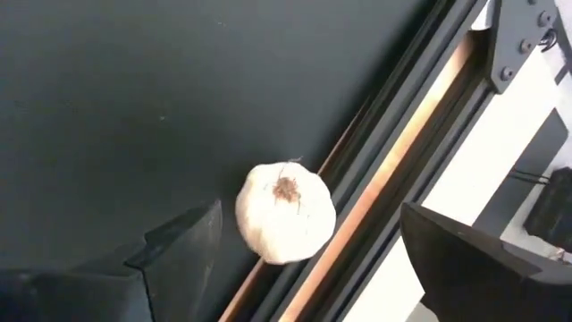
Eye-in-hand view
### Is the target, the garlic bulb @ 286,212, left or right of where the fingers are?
Left.

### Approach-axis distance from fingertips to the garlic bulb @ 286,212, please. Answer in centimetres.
1.3 cm.

